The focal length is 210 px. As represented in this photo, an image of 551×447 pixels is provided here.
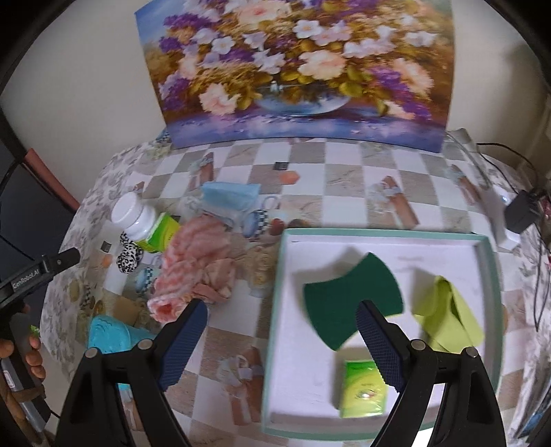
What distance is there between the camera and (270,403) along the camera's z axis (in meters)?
0.18

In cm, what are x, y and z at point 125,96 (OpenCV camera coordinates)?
(-44.3, -42.0, 37.2)

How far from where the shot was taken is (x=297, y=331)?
0.722 ft

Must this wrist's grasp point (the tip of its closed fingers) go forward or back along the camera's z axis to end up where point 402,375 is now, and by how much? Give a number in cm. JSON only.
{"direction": "back", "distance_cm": 7.3}

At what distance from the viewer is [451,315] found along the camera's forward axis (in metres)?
0.17

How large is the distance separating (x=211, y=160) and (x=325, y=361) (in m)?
0.40

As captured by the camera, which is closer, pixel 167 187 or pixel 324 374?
pixel 324 374

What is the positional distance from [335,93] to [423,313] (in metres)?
0.36

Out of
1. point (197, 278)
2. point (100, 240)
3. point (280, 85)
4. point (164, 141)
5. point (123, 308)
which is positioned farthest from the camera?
point (164, 141)

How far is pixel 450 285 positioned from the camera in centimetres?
17.8

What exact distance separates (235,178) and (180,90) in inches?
9.63

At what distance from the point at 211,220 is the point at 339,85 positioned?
309 mm

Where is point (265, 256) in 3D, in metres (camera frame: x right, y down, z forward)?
(-0.018, 0.018, 0.272)

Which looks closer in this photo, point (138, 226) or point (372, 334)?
point (372, 334)

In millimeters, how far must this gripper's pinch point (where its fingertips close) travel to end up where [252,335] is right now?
127

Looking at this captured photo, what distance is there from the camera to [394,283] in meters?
0.19

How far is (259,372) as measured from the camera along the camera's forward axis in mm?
207

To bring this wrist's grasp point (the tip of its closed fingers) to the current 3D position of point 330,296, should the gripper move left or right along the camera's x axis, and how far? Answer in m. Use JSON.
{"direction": "right", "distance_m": 0.050}

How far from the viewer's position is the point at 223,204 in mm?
296

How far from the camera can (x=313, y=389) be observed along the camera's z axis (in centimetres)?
18.6

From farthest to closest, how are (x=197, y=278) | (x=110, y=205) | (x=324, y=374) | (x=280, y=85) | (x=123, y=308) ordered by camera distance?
(x=110, y=205)
(x=280, y=85)
(x=123, y=308)
(x=197, y=278)
(x=324, y=374)

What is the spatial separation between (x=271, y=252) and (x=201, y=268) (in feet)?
0.30

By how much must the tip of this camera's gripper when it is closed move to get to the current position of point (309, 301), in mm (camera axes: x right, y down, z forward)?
(29, 23, 74)

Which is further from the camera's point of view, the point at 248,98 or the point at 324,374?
the point at 248,98

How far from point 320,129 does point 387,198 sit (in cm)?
18.3

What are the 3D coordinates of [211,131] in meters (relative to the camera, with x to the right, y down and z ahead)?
(-0.146, -0.238, 0.394)

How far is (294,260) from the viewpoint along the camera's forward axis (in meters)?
0.26
